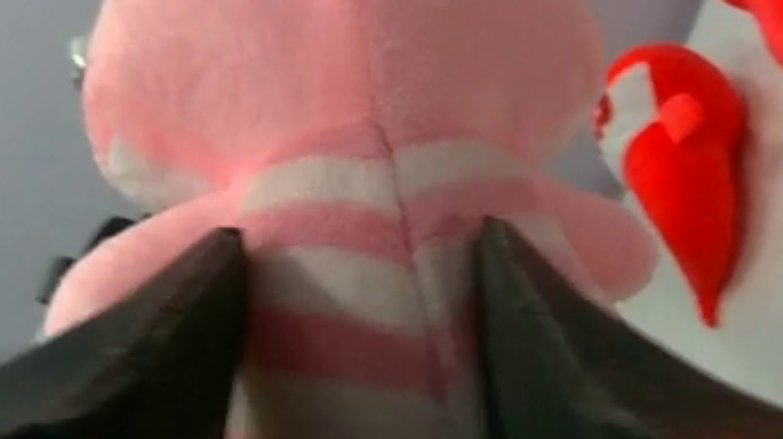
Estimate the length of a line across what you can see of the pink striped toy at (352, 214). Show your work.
Real size ≈ 11.6 cm
Opposite edges: (110, 179), (653, 259)
Size in pixels = √((653 − 110)² + (259 − 179)²) = 549 px
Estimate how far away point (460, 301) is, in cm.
14.0
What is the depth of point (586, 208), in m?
0.184
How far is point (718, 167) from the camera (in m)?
0.621
